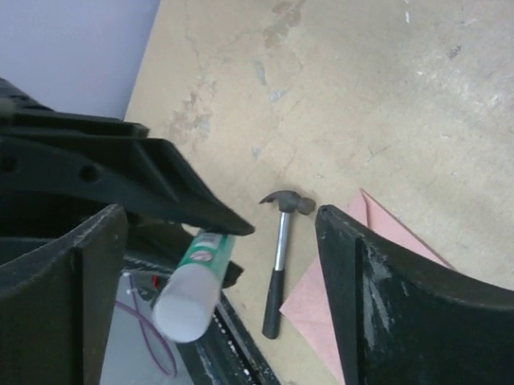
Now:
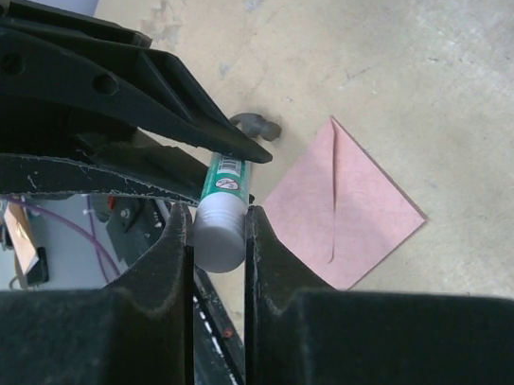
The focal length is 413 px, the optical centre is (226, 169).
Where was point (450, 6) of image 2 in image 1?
[453, 90]
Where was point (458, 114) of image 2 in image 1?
[476, 182]
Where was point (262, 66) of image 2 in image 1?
[291, 148]
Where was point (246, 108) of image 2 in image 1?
[280, 186]
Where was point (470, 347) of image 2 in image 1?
on the gripper
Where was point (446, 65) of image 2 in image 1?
[458, 140]
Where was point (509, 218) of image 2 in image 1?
out of view
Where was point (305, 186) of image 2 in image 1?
hidden
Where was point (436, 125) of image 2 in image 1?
[458, 192]
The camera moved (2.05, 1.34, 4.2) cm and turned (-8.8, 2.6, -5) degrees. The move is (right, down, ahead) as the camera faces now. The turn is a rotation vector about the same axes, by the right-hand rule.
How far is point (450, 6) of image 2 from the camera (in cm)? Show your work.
In image 1: (453, 90)
Lens distortion: small
With the camera's turn undone = (453, 90) rotated by (8.8, -2.6, 5) degrees = (446, 45)
Shift in y = 45 - 6 = 39 px
Pixels from centre = 45 - 169 = -124 px
Depth = (focal length * move down - pixels from centre * move ahead) / shift = (413 * 1.34 - (-124) * 4.2) / 39 = (553.42 - (-520.8)) / 39 = 1074.22 / 39 = 27.5 cm
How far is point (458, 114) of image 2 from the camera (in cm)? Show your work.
In image 1: (476, 182)
Lens distortion: small
With the camera's turn undone = (476, 182) rotated by (8.8, -2.6, 5) degrees = (452, 139)
Shift in y = 139 - 114 = 25 px
Pixels from centre = 139 - 169 = -30 px
Depth = (focal length * move down - pixels from centre * move ahead) / shift = (413 * 1.34 - (-30) * 4.2) / 25 = (553.42 - (-126)) / 25 = 679.42 / 25 = 27.2 cm
